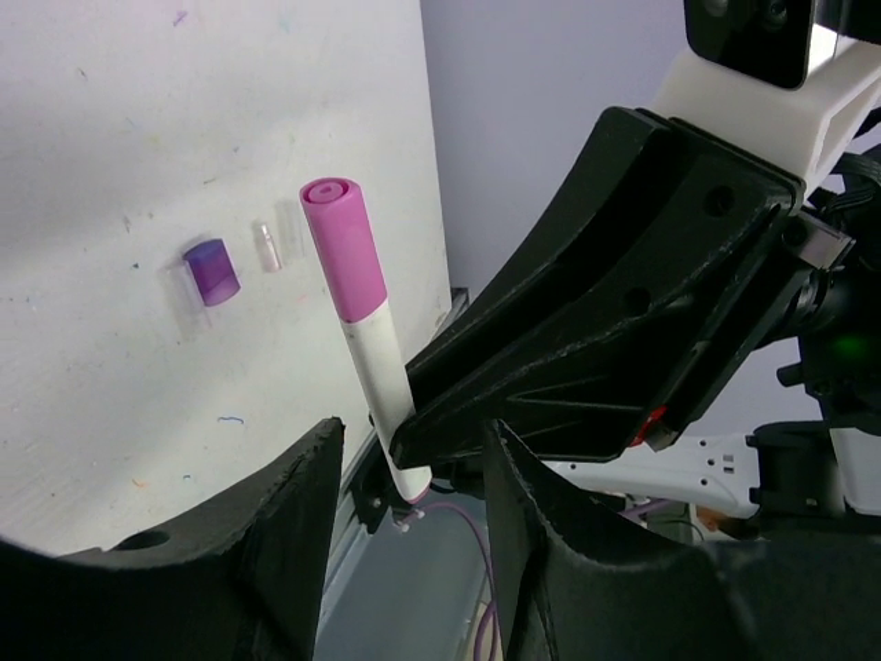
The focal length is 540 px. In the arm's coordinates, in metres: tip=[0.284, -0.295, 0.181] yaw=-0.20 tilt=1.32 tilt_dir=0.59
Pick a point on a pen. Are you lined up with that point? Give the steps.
Pen: pixel (375, 358)
Where the gripper would land if lowered vertically: (417, 423)
Gap right in the picture ≈ -0.019 m
Gap up in the picture ≈ 0.021 m
Picture right, in the arm's axes = (cos(yaw), sin(yaw)) = (cos(-0.20), sin(-0.20)) = (0.980, -0.199)
Picture up, in the arm's axes = (-sin(yaw), cos(yaw)) = (0.199, 0.980)
Move = gap right * picture right + gap up * picture up = -0.019 * (0.980, -0.199) + 0.021 * (0.199, 0.980) = (-0.014, 0.024) m
New position = tip + move = (0.284, -0.295) + (-0.014, 0.024) = (0.270, -0.271) m
Distance to move = sqrt((-0.014)^2 + 0.024^2) = 0.028 m
Lined up (within 0.02 m)? 0.028 >= 0.02, so no
